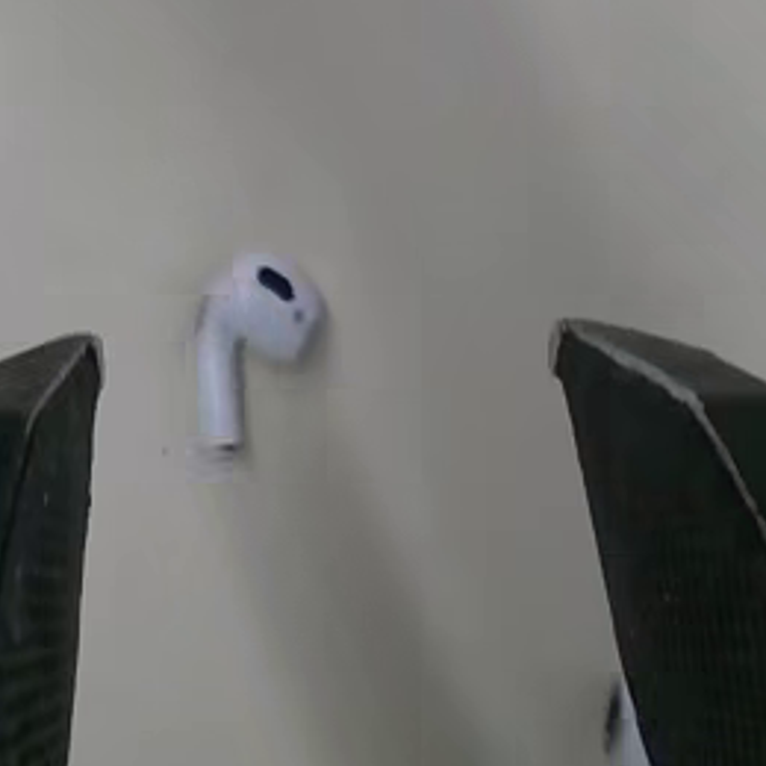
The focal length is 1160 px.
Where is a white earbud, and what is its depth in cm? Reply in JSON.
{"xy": [263, 307], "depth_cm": 15.9}
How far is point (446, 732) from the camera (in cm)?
14.6
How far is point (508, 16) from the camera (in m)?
0.163
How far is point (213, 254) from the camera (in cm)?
16.1
